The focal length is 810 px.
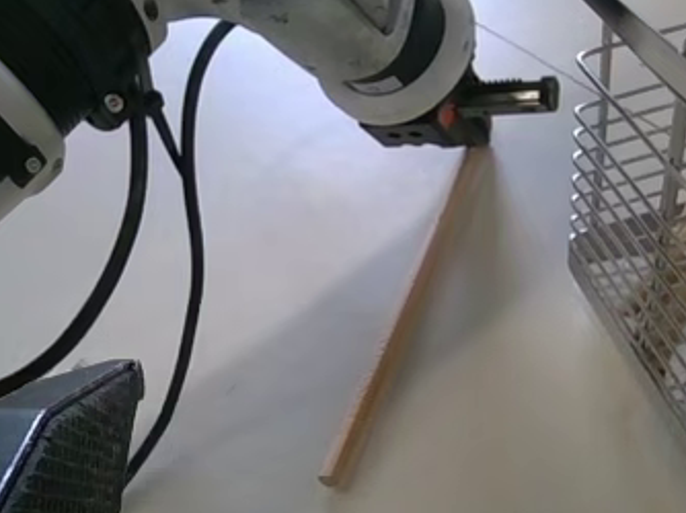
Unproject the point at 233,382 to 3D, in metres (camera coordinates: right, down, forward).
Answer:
(-0.047, 0.054, 0.339)

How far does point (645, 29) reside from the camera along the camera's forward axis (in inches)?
8.82

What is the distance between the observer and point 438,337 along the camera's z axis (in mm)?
342

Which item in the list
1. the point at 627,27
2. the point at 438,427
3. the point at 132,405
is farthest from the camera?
the point at 438,427

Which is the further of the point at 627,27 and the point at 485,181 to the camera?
the point at 485,181

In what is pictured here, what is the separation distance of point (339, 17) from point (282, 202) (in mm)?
168

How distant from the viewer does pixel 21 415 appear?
7.5 centimetres

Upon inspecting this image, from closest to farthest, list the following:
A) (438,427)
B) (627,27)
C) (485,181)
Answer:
1. (627,27)
2. (438,427)
3. (485,181)

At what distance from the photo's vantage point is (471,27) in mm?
330

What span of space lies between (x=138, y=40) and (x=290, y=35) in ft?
0.18

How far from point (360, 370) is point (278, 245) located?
93 millimetres

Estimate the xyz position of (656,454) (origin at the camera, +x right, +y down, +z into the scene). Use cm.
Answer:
(11.1, 7.0, 28.6)

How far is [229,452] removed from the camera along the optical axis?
313 millimetres

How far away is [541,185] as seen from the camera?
405mm

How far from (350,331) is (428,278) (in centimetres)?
4.5

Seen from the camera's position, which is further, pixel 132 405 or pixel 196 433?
pixel 196 433

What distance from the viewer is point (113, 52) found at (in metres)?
0.23

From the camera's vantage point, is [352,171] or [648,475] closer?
[648,475]

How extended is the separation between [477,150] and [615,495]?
8.23 inches

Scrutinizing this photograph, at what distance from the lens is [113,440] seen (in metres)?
0.09

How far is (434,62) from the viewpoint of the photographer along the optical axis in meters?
0.32

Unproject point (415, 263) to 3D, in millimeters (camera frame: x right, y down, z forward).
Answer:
(33, 4, 372)

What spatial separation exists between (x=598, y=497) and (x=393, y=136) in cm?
18.2
